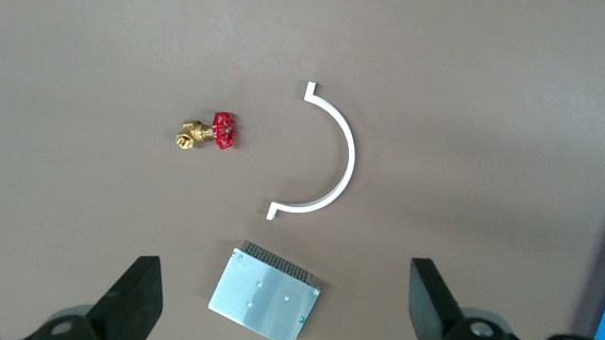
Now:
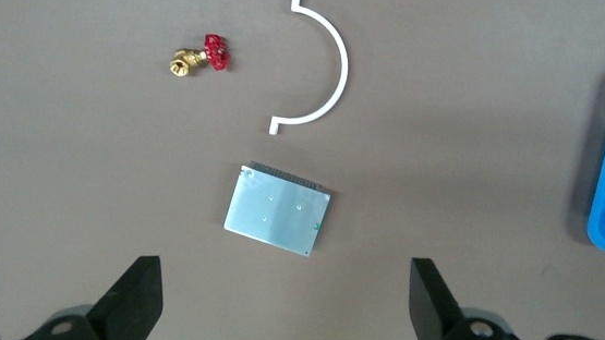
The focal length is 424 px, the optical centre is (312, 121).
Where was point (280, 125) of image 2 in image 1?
[278, 211]
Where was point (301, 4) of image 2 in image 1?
[315, 93]
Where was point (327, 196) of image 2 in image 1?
[316, 291]
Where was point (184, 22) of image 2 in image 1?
[197, 94]
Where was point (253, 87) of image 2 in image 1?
[256, 167]
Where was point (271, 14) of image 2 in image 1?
[285, 98]
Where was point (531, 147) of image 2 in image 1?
[534, 267]
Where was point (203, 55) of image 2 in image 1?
[210, 132]
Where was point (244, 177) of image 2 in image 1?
[235, 259]
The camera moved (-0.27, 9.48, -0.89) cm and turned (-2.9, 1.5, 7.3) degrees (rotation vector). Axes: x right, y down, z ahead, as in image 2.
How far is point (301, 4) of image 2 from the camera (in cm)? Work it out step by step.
In image 1: (315, 93)
Lens distortion: small
Corrected for the turn = (315, 93) rotated by (2.9, -1.5, -7.3) degrees = (299, 72)
Parallax in y = 72 - 4 = 68 px
Pixels from centre = 72 - 121 = -49 px
Depth = (focal length × move down - pixels from centre × move ahead) / parallax = (424 × 9.48 - (-49) × (-0.89)) / 68 = (4019.52 - 43.61) / 68 = 3975.91 / 68 = 58.5 cm
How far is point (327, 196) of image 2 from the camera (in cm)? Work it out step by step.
In image 1: (316, 291)
Lens distortion: small
Corrected for the turn = (316, 291) rotated by (2.9, -1.5, -7.3) degrees = (325, 265)
Parallax in y = 265 - 196 = 69 px
Pixels from centre = 265 - 121 = 144 px
Depth = (focal length × move down - pixels from centre × move ahead) / parallax = (424 × 9.48 - 144 × (-0.89)) / 69 = (4019.52 - (-128.16)) / 69 = 4147.68 / 69 = 60.1 cm
